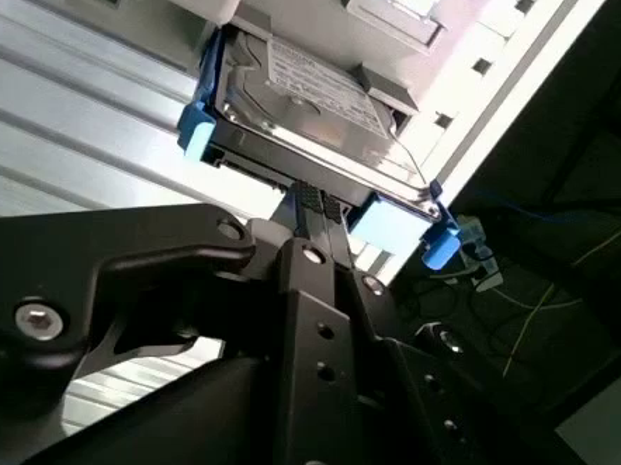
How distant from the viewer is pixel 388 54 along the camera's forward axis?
33.6 centimetres

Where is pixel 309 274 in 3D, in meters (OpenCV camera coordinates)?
(0.000, 0.009, 0.119)

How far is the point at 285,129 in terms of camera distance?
21.3 cm

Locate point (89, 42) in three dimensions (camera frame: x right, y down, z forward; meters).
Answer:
(-0.132, -0.113, 0.325)

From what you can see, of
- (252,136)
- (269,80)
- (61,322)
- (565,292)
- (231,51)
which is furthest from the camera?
(565,292)

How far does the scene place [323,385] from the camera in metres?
0.082

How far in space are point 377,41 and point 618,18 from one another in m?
1.071

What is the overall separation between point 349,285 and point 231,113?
0.097 metres

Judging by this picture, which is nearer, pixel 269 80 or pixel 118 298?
pixel 118 298

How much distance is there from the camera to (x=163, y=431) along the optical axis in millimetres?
69

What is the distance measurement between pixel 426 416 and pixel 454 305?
152.1cm

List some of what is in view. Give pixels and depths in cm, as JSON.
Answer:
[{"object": "light grey fixture", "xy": [498, 3], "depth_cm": 33.6}, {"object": "disk", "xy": [308, 103], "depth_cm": 24.1}]

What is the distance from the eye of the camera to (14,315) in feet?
0.221

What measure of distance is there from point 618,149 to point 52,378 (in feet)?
4.787

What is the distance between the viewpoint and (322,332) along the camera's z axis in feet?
0.319

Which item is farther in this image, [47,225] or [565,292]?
[565,292]

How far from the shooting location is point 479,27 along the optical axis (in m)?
0.342

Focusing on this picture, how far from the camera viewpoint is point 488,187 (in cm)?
136.2
